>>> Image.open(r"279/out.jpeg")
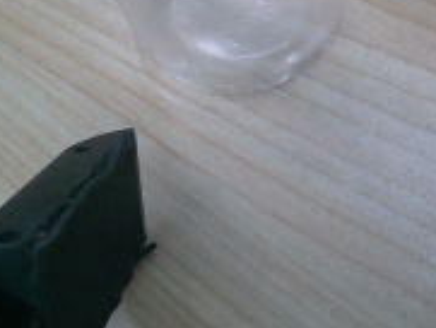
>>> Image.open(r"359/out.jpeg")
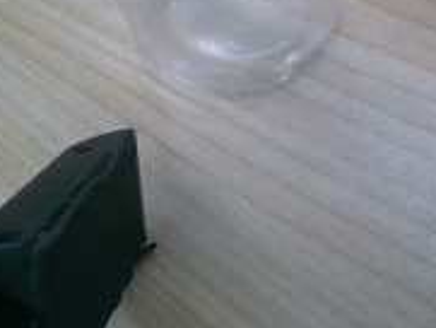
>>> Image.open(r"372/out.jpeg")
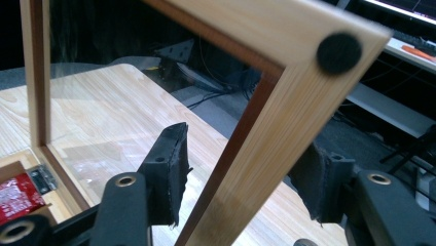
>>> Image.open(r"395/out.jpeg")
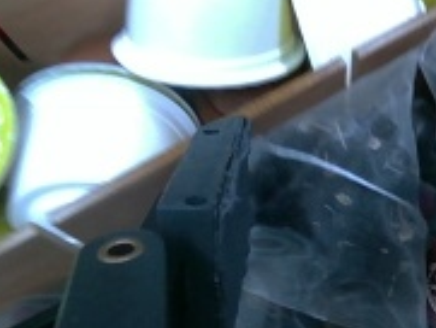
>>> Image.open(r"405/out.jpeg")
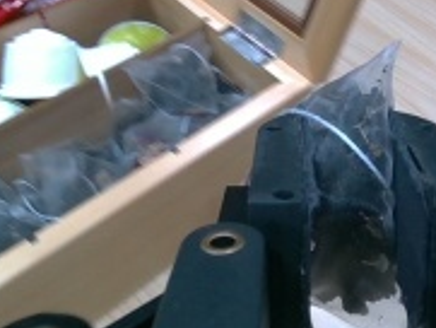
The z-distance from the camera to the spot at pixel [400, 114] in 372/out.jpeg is 61 in.
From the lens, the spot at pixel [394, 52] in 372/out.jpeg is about 44 in away.
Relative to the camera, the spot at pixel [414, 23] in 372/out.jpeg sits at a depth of 54 in.
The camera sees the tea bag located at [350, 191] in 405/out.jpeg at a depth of 4 in.
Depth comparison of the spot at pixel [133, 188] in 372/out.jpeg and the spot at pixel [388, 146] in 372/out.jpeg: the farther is the spot at pixel [388, 146] in 372/out.jpeg.
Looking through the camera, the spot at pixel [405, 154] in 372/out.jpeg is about 62 in away.
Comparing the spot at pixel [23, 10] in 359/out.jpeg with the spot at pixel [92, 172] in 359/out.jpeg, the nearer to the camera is the spot at pixel [92, 172] in 359/out.jpeg.
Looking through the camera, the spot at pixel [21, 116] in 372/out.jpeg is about 14 in away.
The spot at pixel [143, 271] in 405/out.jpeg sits 11 in from the camera.
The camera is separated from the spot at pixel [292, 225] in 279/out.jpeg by 4 in.
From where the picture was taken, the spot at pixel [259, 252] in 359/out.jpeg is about 4 in away.
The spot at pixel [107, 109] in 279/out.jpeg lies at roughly 5 in from the camera.
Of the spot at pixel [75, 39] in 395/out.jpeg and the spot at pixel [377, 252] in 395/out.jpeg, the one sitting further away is the spot at pixel [75, 39] in 395/out.jpeg.
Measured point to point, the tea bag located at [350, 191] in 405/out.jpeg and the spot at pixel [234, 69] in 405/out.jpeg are 9 in apart.
